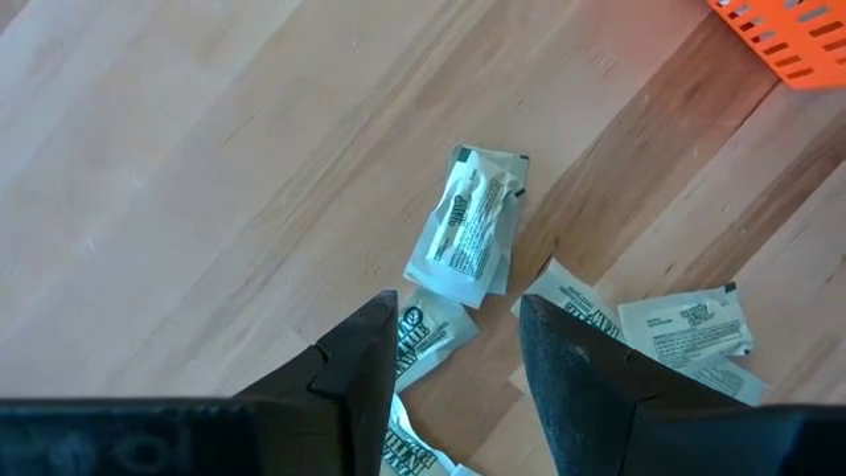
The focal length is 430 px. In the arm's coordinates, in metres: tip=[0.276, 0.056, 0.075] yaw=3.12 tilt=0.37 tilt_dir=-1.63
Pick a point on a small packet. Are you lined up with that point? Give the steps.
Small packet: at (436, 325)
Going straight down, the gripper lands at: (448, 291)
Offset right in the image ≈ -0.005 m
Offset up in the image ≈ -0.015 m
Image right, in the arm's axes = (cos(yaw), sin(yaw)) = (cos(3.12), sin(3.12)) = (-1.000, 0.022)
Image up, in the arm's axes = (-sin(yaw), cos(yaw)) = (-0.022, -1.000)
Move = offset right × image right + offset up × image up = -0.005 × (-1.000, 0.022) + (-0.015) × (-0.022, -1.000) = (0.005, 0.015) m
Target = tip + move = (0.276, 0.056) + (0.005, 0.015) = (0.281, 0.071) m
Distance to move = √(0.005² + 0.015²) = 0.016 m
Lined up (within 0.02 m)? 0.016 < 0.02, so yes
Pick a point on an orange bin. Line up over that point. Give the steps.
Orange bin: at (791, 31)
Going straight down, the gripper lands at: (448, 291)
Offset right in the image ≈ 0.128 m
Offset up in the image ≈ 0.099 m
Image right, in the arm's axes = (cos(yaw), sin(yaw)) = (cos(3.12), sin(3.12)) = (-1.000, 0.022)
Image up, in the arm's axes = (-sin(yaw), cos(yaw)) = (-0.022, -1.000)
Move = offset right × image right + offset up × image up = 0.128 × (-1.000, 0.022) + 0.099 × (-0.022, -1.000) = (-0.130, -0.096) m
Target = tip + move = (0.276, 0.056) + (-0.130, -0.096) = (0.146, -0.040) m
Distance to move = √((-0.130)² + (-0.096)²) = 0.162 m
Lined up before the move (within 0.02 m)? 0.162 ≥ 0.02, so no
